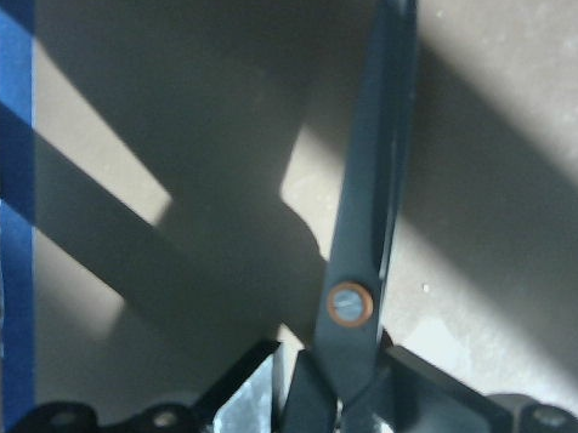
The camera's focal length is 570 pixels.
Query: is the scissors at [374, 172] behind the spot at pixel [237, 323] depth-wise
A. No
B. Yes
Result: A. No
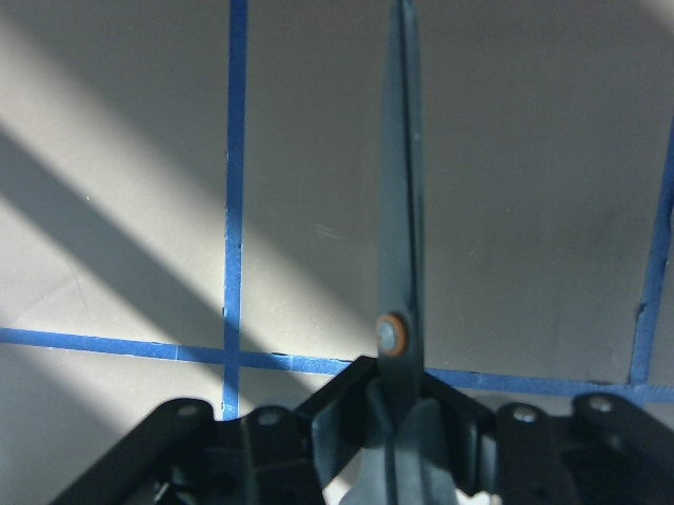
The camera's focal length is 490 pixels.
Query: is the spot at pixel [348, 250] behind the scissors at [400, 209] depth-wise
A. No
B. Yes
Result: B. Yes
